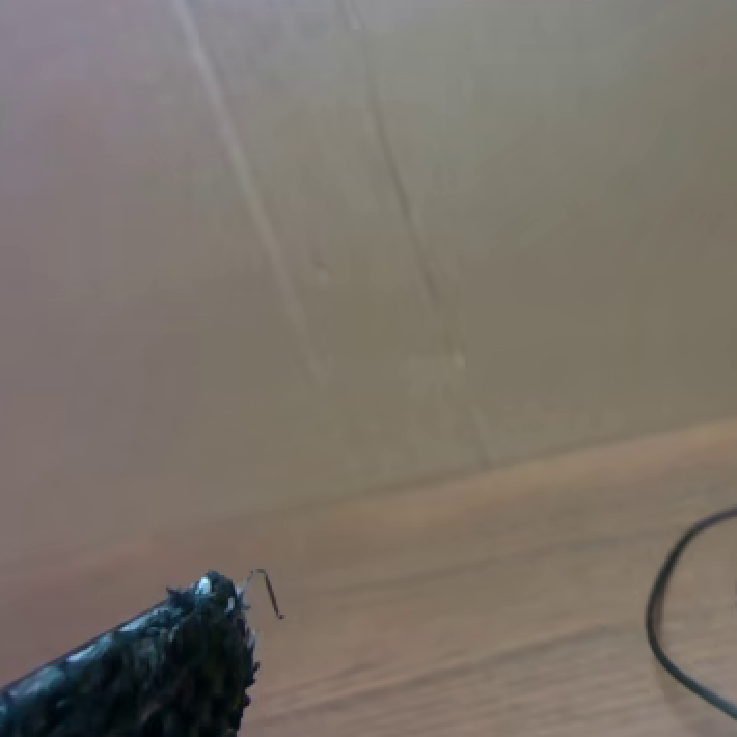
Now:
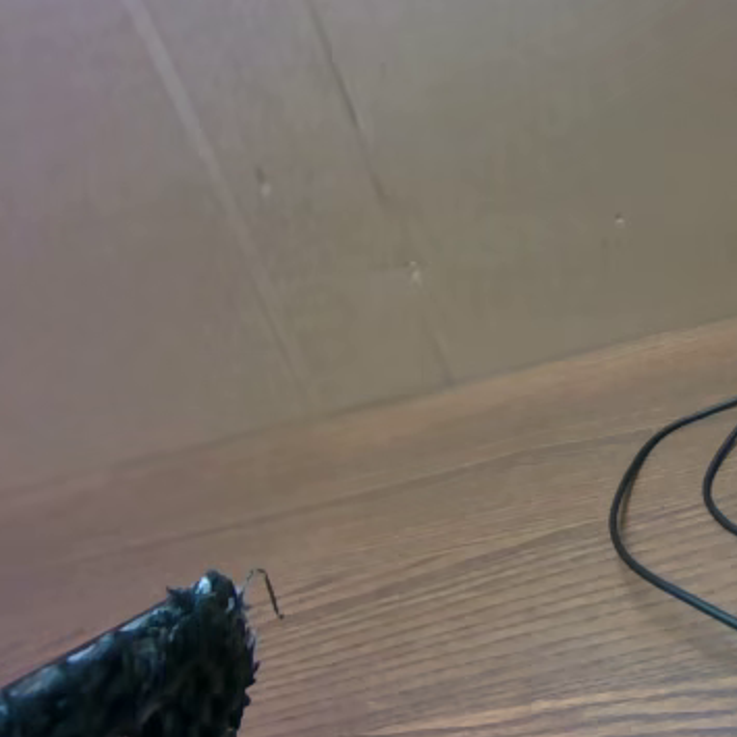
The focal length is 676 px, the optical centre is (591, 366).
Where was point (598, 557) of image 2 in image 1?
[634, 656]
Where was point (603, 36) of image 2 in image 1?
[644, 146]
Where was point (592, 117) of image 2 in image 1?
[632, 218]
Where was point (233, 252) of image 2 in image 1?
[288, 335]
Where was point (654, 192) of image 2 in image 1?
[690, 288]
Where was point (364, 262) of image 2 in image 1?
[410, 348]
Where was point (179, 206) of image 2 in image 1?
[242, 292]
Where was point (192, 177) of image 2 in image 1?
[256, 266]
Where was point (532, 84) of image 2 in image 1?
[577, 187]
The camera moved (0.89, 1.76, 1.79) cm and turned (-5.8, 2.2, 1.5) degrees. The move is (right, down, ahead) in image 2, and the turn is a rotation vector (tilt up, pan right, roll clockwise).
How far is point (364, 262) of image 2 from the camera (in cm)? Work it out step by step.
In image 1: (410, 348)
Lens distortion: small
With the camera's turn undone = (410, 348) rotated by (5.8, -2.2, -1.5) degrees = (379, 284)
Shift in y = 284 - 262 = 22 px
Pixels from centre = 284 - 366 = -82 px
Depth = (focal length * move down - pixels from centre * move ahead) / shift = (676 * 1.76 - (-82) * 1.79) / 22 = (1189.76 - (-146.78)) / 22 = 1336.54 / 22 = 60.8 cm
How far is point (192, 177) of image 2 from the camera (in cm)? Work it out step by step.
In image 1: (256, 266)
Lens distortion: small
With the camera's turn undone = (256, 266) rotated by (5.8, -2.2, -1.5) degrees = (212, 202)
Shift in y = 202 - 177 = 25 px
Pixels from centre = 202 - 366 = -164 px
Depth = (focal length * move down - pixels from centre * move ahead) / shift = (676 * 1.76 - (-164) * 1.79) / 25 = (1189.76 - (-293.56)) / 25 = 1483.32 / 25 = 59.3 cm
